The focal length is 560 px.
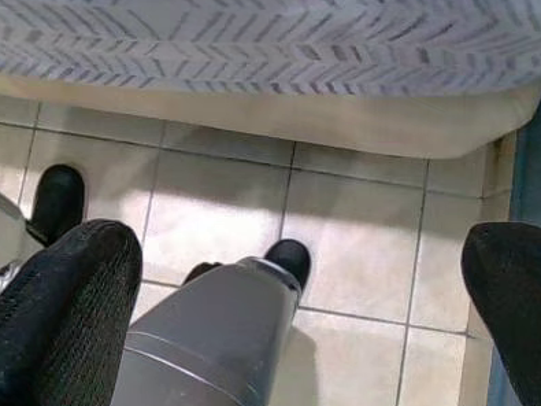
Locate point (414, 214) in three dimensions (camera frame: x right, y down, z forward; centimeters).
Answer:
(18.5, 1.5, 71.5)

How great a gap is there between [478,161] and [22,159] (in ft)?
1.962

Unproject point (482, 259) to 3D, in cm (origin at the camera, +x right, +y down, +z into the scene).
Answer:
(3.7, 1.0, 9.7)

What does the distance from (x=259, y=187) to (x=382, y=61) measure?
34.0cm

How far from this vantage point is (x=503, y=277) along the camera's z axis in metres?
0.089

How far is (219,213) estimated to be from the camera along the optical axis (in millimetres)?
723

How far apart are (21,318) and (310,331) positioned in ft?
2.200

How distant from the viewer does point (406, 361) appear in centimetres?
70.9

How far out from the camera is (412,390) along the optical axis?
70.7 centimetres

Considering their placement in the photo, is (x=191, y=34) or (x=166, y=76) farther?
(x=166, y=76)

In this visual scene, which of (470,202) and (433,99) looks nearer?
(433,99)

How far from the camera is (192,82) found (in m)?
0.487

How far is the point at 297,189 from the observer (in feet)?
2.363

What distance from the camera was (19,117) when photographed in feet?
2.408

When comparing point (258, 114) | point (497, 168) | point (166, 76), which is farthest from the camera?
point (497, 168)

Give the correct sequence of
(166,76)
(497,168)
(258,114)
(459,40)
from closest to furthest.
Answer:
(459,40)
(166,76)
(258,114)
(497,168)

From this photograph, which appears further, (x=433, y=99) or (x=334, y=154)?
(x=334, y=154)

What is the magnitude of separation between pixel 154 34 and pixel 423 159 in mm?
425

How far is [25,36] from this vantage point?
441mm

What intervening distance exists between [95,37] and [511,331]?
1.335ft

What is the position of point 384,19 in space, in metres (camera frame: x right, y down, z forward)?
(0.073, -0.117, 0.355)

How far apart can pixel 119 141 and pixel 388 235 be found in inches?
14.59

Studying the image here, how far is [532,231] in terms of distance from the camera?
89 millimetres
